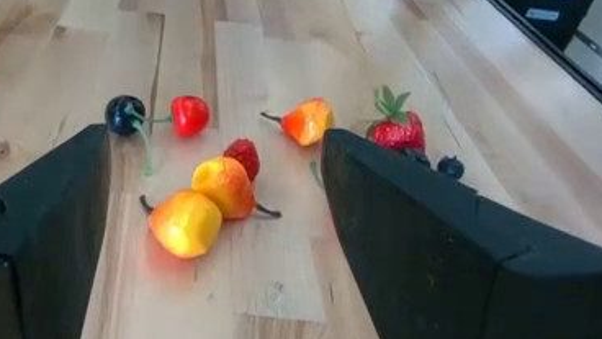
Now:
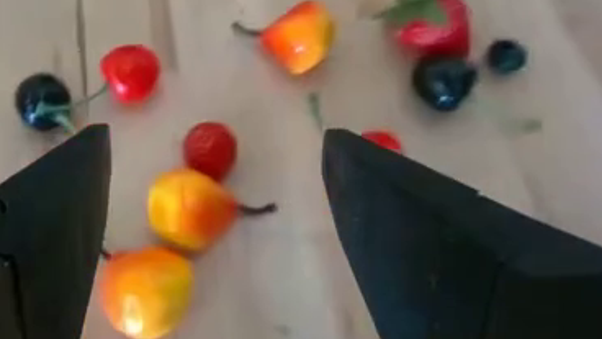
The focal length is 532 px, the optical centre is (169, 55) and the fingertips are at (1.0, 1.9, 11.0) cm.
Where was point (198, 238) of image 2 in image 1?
[229, 201]
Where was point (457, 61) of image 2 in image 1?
[417, 150]
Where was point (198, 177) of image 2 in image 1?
[236, 158]
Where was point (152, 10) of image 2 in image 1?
[206, 95]
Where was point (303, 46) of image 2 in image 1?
[312, 123]
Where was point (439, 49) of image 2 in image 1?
[404, 143]
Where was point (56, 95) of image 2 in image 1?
[138, 105]
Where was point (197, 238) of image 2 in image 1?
[228, 200]
